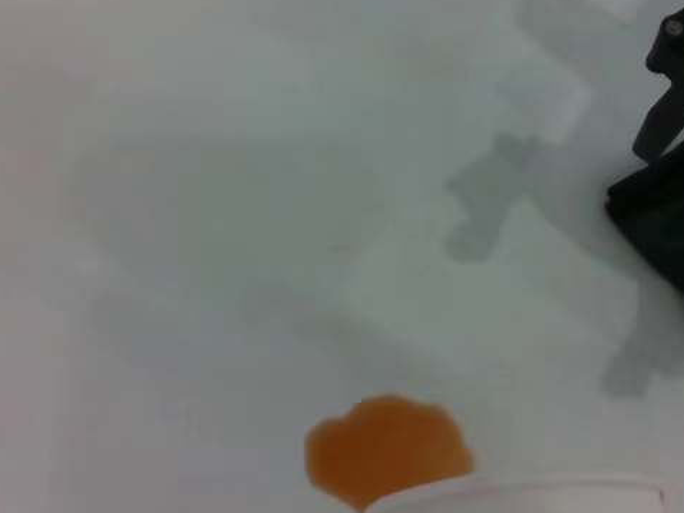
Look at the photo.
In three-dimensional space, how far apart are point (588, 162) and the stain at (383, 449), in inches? In the real scene, point (588, 162) and the stain at (383, 449) are separated by 6.4 in, point to point.
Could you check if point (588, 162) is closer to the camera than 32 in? Yes
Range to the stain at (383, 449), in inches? The distance from the camera to the stain at (383, 449) is 10.1 in.
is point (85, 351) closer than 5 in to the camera No
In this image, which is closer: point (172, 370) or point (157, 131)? Looking at point (172, 370) and point (157, 131), the camera sits closer to point (172, 370).
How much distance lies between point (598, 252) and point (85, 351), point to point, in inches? Point (85, 351) lies at a distance from point (598, 252) of about 7.4 in.
